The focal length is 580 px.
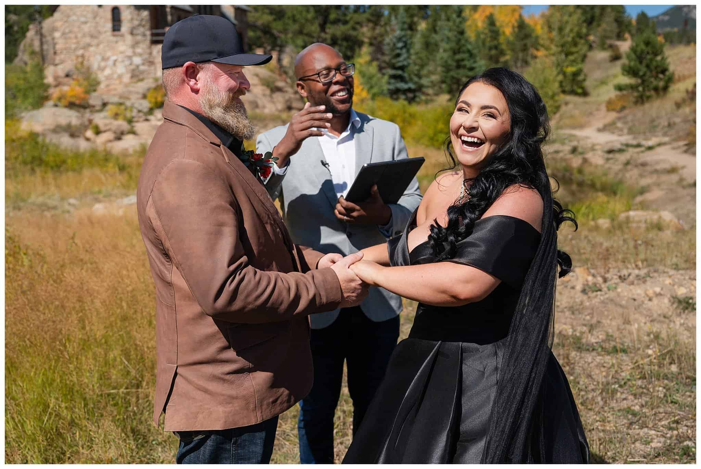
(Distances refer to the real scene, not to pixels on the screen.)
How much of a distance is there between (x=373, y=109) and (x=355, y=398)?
21.9m

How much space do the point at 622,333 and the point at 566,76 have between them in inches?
1332

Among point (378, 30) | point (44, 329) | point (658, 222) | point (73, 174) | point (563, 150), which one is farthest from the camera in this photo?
point (378, 30)

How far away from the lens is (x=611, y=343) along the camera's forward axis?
5.43 m

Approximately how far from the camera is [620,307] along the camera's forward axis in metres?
6.32

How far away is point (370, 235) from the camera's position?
10.7 ft

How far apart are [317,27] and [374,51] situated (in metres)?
7.55

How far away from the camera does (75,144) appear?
19719 millimetres

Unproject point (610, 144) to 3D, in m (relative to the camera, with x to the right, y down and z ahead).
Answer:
(9.58, -3.33, 21.56)

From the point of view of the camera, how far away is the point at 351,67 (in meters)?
3.30

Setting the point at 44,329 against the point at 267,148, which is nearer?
the point at 267,148

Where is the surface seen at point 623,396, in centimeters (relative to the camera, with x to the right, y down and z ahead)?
(207, 123, 444)

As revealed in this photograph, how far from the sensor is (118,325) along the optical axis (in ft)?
15.9

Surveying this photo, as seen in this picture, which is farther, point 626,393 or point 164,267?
point 626,393

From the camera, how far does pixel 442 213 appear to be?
2482mm

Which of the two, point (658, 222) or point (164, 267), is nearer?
point (164, 267)

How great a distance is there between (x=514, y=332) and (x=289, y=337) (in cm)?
85

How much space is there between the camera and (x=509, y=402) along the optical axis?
211 centimetres

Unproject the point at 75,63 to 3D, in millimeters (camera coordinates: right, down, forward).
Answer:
(-15064, -9395, 32031)

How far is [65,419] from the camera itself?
3.71 meters

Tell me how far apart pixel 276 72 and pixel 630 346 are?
30.5 meters

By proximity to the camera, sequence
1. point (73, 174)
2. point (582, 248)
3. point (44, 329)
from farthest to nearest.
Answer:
point (73, 174), point (582, 248), point (44, 329)

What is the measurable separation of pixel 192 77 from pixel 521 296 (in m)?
1.46
